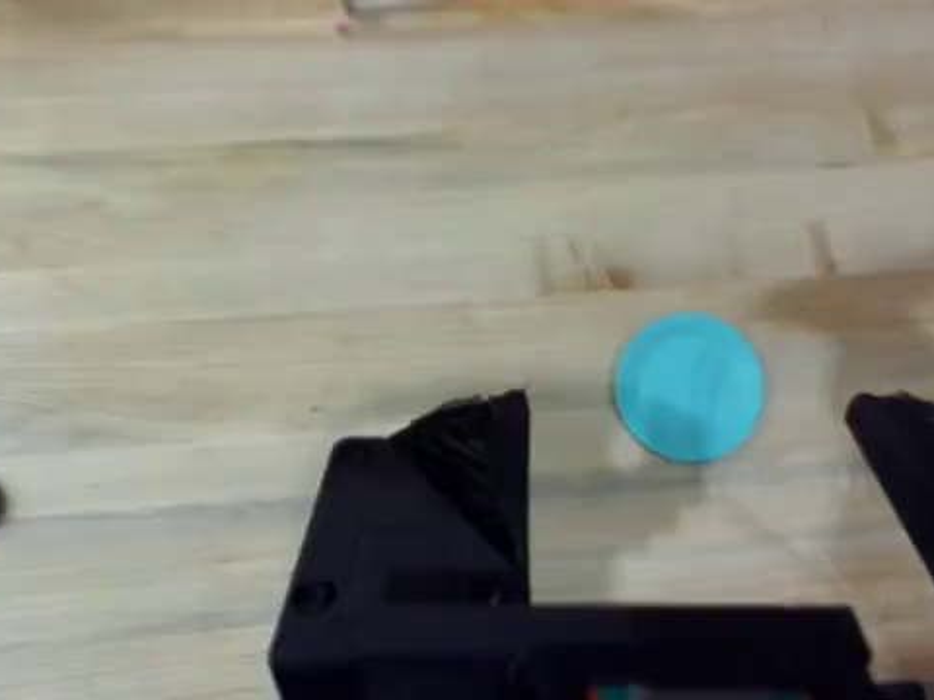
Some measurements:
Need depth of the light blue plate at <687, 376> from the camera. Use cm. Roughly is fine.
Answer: 55
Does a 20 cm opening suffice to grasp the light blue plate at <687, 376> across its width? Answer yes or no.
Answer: yes
